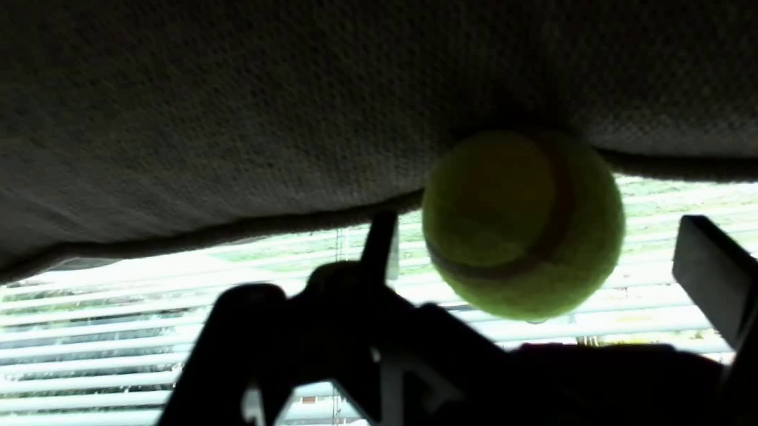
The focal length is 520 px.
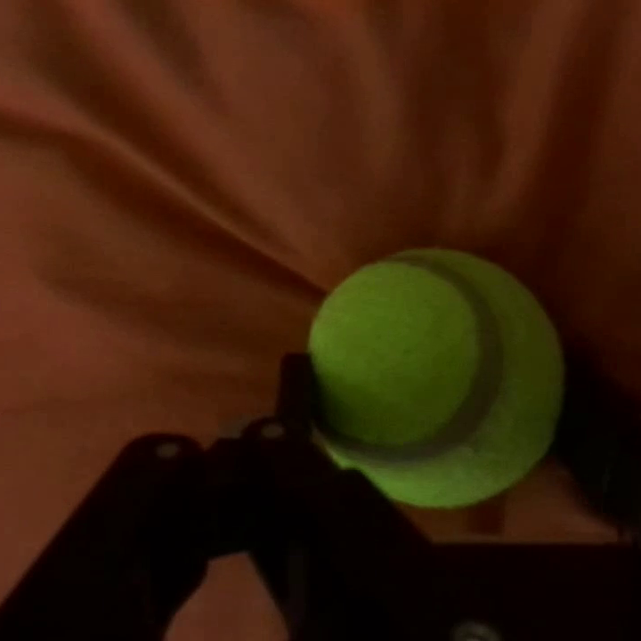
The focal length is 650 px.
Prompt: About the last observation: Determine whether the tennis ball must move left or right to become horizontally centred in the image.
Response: Left.

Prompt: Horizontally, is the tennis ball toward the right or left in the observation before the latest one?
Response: Right.

